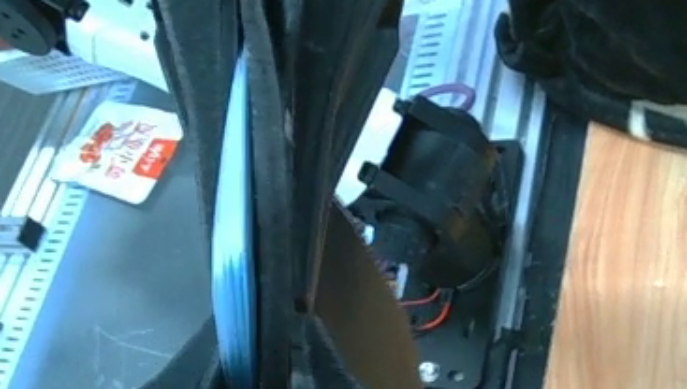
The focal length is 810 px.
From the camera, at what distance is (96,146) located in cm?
84.8

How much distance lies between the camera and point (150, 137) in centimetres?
81.4

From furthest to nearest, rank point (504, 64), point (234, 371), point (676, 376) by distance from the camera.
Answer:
point (504, 64), point (676, 376), point (234, 371)

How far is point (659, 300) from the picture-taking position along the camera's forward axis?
512 millimetres

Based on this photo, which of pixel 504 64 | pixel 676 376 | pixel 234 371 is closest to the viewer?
pixel 234 371

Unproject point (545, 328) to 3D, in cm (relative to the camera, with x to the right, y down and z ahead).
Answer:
(13.3, 8.9, 53.8)

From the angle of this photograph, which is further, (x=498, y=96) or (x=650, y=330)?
(x=498, y=96)

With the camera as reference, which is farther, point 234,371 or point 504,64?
point 504,64

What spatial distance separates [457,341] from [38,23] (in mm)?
333

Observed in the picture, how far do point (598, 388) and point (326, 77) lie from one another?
41.9 cm

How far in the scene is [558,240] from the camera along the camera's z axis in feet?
1.868

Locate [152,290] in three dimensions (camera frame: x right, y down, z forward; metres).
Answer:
(-0.171, 0.086, 0.709)

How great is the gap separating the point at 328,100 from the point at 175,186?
2.140 ft

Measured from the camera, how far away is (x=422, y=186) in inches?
18.51

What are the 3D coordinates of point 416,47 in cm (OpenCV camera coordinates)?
(6.3, -12.9, 72.3)

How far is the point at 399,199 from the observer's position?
46.4cm

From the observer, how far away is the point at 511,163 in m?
0.613

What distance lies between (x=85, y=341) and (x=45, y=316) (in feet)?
0.227

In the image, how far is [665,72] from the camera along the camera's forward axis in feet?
1.702

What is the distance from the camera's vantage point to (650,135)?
56.5 cm

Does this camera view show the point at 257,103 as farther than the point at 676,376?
No

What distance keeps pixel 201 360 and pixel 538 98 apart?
1.840ft

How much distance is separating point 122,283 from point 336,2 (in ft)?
2.091
